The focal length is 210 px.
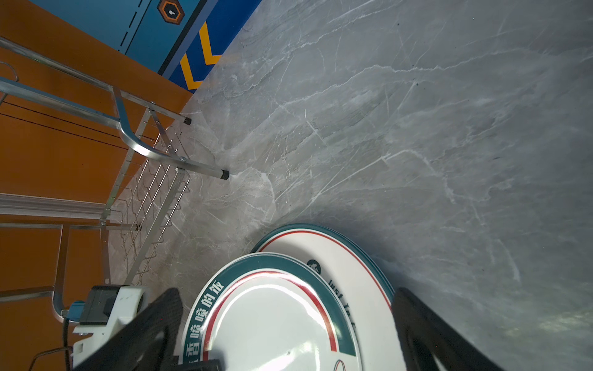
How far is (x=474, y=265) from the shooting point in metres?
0.16

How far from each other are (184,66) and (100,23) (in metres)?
0.15

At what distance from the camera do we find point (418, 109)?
0.669 ft

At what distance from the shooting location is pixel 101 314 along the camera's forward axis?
0.20 metres

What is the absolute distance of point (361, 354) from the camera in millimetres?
175

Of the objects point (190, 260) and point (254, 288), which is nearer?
point (254, 288)

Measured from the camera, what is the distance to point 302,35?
0.33 m

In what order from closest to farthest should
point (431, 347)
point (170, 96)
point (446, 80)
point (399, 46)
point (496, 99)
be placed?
point (431, 347), point (496, 99), point (446, 80), point (399, 46), point (170, 96)

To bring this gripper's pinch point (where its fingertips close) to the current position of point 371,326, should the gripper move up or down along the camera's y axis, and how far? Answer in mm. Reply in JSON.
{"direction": "down", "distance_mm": 65}

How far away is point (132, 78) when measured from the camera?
48.7 centimetres

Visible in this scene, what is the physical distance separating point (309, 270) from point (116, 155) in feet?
2.39

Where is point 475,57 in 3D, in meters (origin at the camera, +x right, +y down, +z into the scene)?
(0.165, -0.101, 0.184)

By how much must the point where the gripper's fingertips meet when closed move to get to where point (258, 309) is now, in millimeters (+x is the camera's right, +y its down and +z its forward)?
(-33, 82, 132)

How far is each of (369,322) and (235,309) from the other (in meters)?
0.14

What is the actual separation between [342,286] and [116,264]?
741 millimetres

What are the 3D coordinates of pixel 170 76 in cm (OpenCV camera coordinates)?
(-29.2, -23.9, 51.5)

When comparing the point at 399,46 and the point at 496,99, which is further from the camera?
the point at 399,46

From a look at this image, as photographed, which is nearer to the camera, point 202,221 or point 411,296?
point 411,296

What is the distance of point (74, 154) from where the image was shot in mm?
599

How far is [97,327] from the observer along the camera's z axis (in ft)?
0.63

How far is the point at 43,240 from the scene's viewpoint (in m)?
0.66

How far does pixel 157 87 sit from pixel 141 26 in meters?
0.13

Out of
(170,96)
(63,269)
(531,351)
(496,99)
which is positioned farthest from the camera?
(170,96)

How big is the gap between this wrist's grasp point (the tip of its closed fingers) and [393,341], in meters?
0.13

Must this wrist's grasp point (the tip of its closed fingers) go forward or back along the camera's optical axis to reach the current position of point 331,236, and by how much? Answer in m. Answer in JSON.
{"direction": "forward", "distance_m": 0.107}

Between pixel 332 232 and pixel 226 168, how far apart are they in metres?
0.24

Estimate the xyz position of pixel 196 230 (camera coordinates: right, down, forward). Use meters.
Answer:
(-0.178, 0.091, 0.401)
